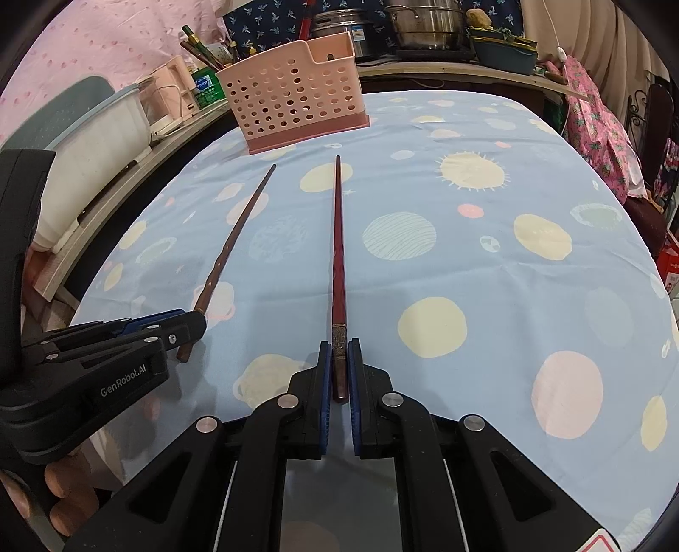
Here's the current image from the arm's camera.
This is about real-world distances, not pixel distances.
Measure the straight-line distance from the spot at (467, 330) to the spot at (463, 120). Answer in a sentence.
The spot at (463, 120) lies at a distance from the spot at (467, 330) of about 30.6 centimeters.

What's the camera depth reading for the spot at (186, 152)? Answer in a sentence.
The camera's distance to the spot at (186, 152) comes out to 47.7 centimeters.

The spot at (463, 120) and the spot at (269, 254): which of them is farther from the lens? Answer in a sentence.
Looking at the spot at (463, 120) and the spot at (269, 254), the one further back is the spot at (463, 120).

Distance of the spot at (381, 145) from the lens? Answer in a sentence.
The camera sees the spot at (381, 145) at a depth of 25.9 centimeters.

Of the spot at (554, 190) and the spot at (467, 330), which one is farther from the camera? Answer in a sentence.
Between the spot at (467, 330) and the spot at (554, 190), the object deeper in the scene is the spot at (554, 190).

